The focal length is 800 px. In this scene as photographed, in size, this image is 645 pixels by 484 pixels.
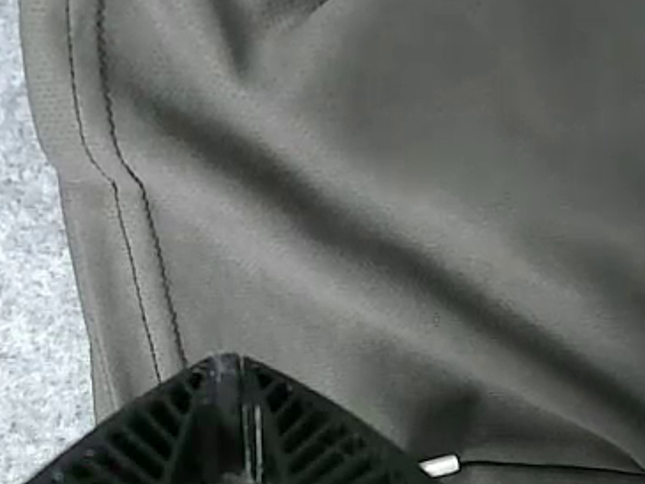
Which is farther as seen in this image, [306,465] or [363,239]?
[363,239]

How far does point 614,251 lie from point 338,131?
0.07 m

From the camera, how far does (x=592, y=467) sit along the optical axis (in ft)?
0.67

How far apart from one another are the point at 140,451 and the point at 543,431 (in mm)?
128

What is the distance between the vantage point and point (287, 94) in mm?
173

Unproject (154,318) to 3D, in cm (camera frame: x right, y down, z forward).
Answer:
(-4.2, 1.9, 19.9)

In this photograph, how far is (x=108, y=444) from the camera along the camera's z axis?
0.335 feet

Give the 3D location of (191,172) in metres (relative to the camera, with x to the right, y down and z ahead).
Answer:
(-0.029, -0.016, 0.177)

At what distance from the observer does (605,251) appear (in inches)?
7.38

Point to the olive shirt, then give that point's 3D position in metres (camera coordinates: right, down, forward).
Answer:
(469, 186), at (0.033, -0.012, 0.182)

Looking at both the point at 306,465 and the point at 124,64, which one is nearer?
the point at 306,465

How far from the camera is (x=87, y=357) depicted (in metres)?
0.20

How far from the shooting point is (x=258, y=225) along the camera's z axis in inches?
7.16

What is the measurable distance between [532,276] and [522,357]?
0.02m

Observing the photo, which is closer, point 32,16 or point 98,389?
point 32,16

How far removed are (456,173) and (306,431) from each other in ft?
0.29

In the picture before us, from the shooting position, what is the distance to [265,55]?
17.2cm

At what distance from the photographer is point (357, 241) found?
0.610ft
